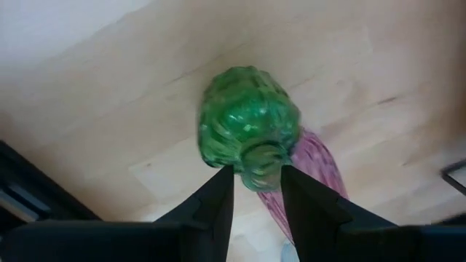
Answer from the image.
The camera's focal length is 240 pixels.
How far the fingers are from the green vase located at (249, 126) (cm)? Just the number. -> 2.8
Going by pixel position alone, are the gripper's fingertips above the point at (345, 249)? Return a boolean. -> true
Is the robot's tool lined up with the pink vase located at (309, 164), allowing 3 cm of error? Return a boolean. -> false
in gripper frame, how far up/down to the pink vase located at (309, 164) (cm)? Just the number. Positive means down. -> 2.5
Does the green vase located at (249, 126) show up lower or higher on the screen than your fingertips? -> higher
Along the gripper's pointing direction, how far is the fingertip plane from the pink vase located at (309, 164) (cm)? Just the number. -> 5.8
